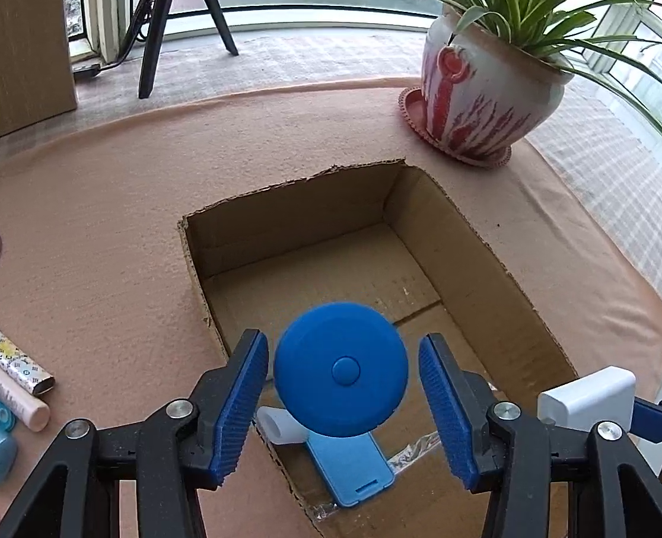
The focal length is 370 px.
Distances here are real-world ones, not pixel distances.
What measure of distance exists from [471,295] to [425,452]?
0.110 meters

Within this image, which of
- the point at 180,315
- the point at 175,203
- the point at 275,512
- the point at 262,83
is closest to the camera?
the point at 275,512

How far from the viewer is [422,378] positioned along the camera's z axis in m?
0.112

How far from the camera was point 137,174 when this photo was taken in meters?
0.266

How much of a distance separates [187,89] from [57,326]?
0.919 ft

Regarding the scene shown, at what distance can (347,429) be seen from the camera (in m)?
0.109

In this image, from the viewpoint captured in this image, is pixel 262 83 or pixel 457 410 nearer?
pixel 457 410

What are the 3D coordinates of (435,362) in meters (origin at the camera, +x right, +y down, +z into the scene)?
(0.030, 0.028, 0.101)

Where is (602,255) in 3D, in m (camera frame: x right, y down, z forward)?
(0.329, -0.010, 0.353)

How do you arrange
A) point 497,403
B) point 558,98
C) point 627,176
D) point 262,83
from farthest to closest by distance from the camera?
point 627,176, point 262,83, point 558,98, point 497,403

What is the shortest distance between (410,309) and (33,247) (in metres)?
0.288

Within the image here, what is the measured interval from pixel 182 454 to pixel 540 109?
1.219 ft

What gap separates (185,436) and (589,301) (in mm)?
380

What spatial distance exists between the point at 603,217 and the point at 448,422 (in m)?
0.487

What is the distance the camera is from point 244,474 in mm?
178

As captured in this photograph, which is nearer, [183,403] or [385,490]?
[183,403]

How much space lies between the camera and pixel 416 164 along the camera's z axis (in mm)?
349

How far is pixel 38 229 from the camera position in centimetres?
21.7

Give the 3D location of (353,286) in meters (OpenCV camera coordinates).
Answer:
(0.015, 0.012, 0.250)

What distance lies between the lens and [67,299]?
0.201 meters

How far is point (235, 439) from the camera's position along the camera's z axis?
0.265ft

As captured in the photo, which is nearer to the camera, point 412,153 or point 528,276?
point 528,276

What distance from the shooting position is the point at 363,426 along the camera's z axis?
0.109 m
